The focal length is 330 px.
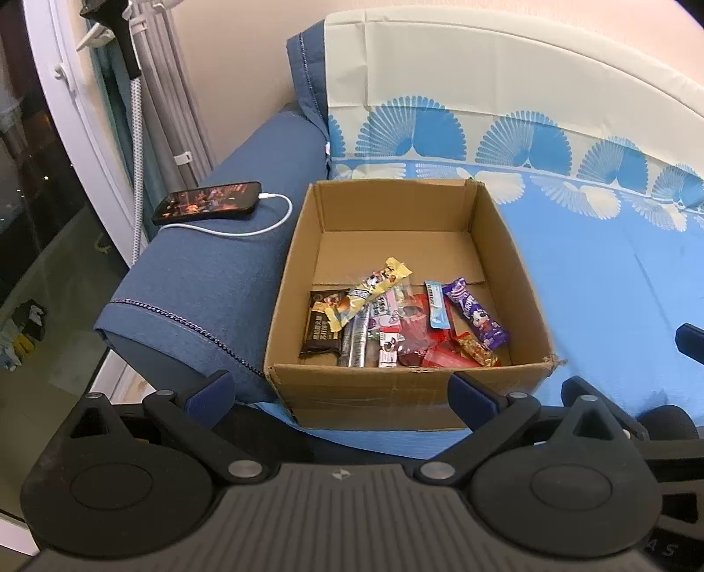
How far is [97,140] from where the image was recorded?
74.0 centimetres

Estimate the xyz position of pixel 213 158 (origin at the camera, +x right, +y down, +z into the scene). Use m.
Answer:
(-0.477, -0.493, 1.051)

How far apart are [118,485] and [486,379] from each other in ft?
0.954

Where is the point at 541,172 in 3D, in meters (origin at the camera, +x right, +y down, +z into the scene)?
(0.513, -0.317, 0.695)

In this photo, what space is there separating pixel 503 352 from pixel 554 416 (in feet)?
1.100

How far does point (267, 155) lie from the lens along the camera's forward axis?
56.6 cm

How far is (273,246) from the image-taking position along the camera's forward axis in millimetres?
431

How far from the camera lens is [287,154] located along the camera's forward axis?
23.05 inches

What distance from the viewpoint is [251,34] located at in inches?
28.43

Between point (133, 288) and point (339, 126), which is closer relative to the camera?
point (133, 288)

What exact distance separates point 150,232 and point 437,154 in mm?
860

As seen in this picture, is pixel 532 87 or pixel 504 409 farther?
pixel 532 87

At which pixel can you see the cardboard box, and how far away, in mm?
(409, 387), 292 mm

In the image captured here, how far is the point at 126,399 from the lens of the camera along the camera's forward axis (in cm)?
89.3

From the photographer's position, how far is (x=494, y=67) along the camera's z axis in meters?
0.569

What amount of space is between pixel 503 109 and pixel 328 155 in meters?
0.447

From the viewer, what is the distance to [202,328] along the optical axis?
1.045 feet

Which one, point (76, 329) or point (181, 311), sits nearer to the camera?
point (181, 311)

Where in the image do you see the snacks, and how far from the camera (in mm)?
(396, 321), 412 mm
